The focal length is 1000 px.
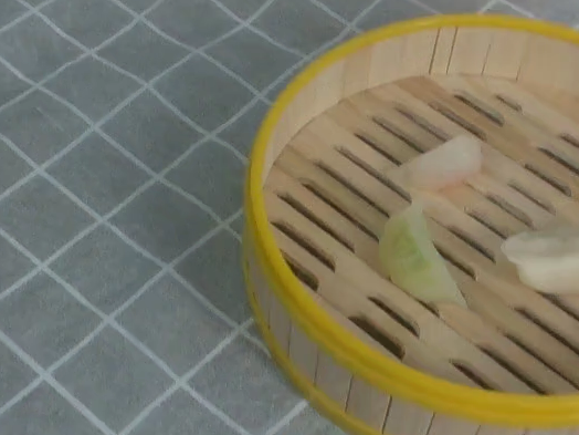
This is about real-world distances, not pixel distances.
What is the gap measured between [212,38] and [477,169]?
0.187 m

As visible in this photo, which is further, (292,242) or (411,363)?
(292,242)

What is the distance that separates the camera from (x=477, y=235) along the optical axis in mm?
473

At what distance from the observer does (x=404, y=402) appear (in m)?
0.389

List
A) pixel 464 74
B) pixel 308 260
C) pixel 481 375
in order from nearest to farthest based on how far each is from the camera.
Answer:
pixel 481 375 < pixel 308 260 < pixel 464 74

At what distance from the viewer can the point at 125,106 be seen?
0.560 meters

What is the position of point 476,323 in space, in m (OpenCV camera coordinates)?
(0.082, 0.047, 0.440)

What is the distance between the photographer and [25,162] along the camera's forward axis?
53.5 centimetres

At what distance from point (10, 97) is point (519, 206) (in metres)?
0.285

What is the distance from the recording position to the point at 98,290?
1.592 ft

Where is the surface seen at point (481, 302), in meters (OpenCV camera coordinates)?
(0.085, 0.038, 0.448)

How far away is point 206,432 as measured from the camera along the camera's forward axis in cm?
44.0

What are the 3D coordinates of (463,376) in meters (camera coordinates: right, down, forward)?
(0.074, 0.067, 0.424)

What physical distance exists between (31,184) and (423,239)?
0.211 metres

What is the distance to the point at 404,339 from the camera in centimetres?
43.4

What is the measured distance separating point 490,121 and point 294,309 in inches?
6.99

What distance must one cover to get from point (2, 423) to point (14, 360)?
32 mm

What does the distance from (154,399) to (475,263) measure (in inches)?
6.28

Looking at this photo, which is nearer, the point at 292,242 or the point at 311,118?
the point at 292,242

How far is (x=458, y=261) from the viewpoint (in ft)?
1.531

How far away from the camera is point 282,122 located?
1.551 ft

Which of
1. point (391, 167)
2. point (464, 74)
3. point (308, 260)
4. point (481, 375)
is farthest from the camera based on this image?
point (464, 74)

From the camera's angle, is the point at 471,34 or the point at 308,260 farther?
the point at 471,34
